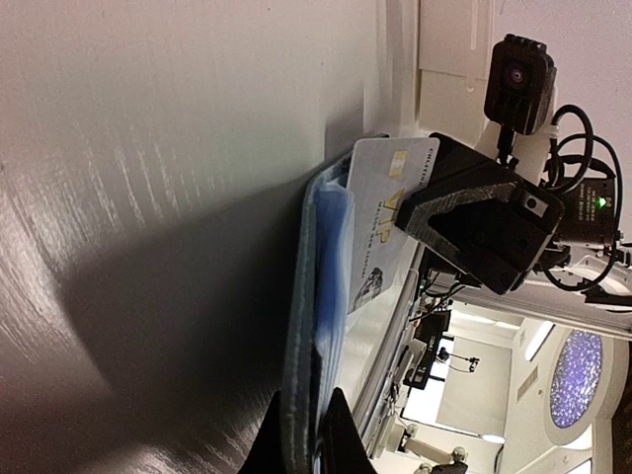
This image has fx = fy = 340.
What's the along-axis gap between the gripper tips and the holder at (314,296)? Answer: That'd be 0.5 centimeters.
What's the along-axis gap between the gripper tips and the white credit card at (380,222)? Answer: That'd be 6.7 centimeters.
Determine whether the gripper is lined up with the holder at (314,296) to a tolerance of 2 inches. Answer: yes
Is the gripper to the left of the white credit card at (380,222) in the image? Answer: yes
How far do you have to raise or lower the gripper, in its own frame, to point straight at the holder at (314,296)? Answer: Move 3.8 centimeters up.
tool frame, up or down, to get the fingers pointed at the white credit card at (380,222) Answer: The gripper should go up.
